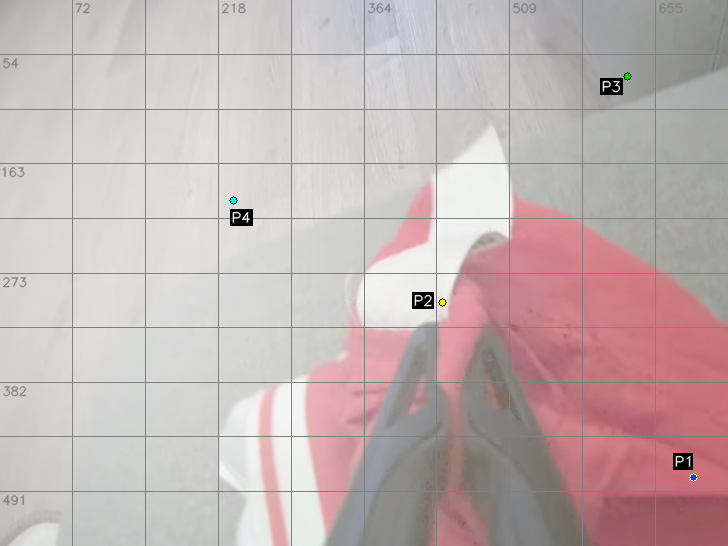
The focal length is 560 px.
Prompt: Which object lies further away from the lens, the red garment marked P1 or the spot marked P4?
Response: the spot marked P4

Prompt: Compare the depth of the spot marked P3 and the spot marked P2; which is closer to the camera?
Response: The spot marked P2.

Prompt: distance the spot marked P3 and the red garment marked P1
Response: Close to 50.9 cm.

